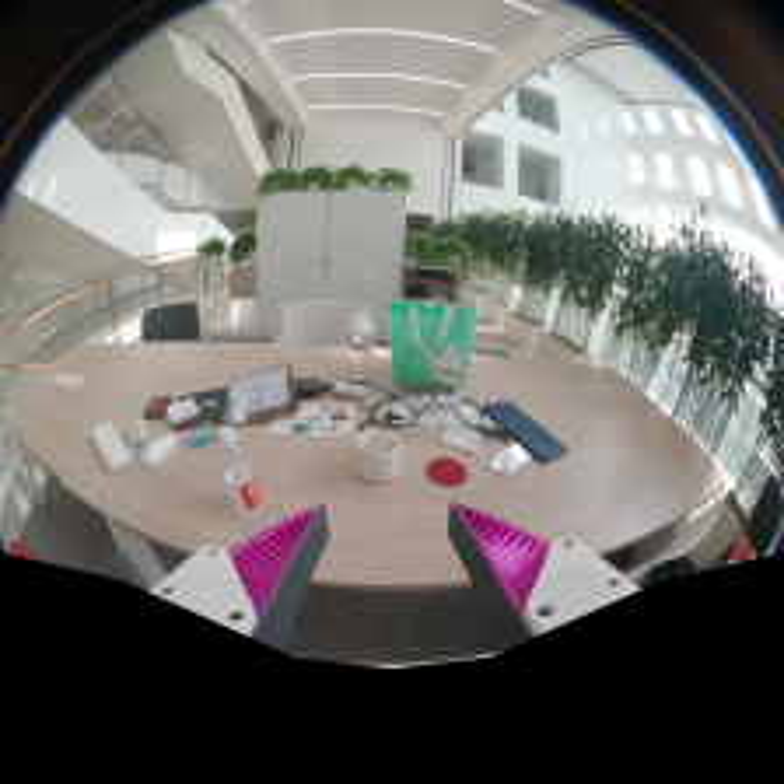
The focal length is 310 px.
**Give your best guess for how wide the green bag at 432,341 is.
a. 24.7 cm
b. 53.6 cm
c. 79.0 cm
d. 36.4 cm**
a

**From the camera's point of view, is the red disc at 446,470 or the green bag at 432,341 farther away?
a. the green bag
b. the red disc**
a

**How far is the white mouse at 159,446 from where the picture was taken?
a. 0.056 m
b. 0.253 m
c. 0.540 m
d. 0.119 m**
c

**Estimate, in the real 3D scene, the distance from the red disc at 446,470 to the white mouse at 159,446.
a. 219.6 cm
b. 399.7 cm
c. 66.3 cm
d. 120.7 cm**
c

